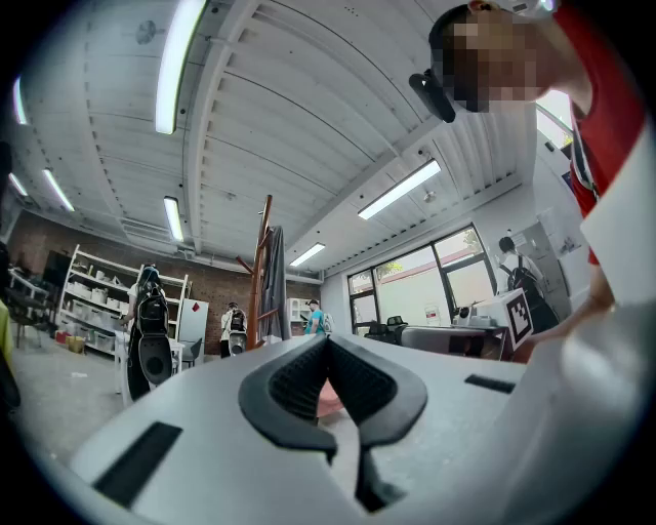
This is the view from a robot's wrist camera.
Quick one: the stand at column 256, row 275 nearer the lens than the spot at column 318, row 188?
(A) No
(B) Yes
B
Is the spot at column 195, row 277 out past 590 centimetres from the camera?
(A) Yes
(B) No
B
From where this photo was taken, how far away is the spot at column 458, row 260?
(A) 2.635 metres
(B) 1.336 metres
A
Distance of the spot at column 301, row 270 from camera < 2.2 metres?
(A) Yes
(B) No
B
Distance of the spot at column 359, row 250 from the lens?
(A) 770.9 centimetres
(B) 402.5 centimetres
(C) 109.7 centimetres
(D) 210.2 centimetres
B
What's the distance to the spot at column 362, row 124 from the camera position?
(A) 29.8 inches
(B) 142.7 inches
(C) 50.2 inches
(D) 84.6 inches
C
